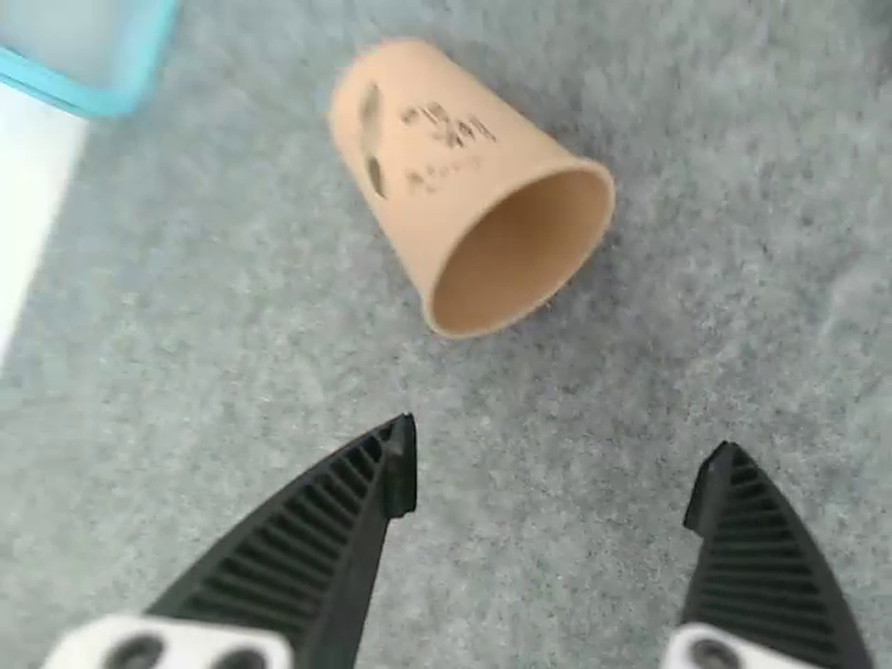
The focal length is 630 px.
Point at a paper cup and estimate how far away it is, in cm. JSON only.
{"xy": [474, 181], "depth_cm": 18.0}
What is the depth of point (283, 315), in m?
0.287
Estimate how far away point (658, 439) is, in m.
0.221
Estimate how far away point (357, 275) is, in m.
0.274
